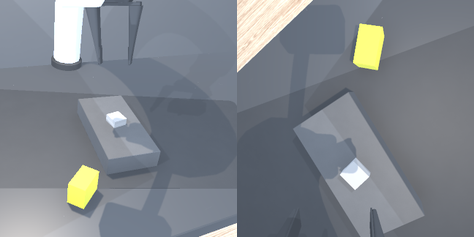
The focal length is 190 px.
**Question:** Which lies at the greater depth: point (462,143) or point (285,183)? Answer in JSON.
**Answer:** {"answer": "point (285,183)"}

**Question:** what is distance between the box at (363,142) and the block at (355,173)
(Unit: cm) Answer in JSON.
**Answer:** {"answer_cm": 4.6}

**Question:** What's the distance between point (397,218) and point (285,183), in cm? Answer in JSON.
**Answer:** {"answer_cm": 21.2}

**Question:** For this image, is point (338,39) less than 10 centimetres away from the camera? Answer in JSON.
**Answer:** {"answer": false}

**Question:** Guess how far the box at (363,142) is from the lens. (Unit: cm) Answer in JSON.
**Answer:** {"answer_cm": 27.3}

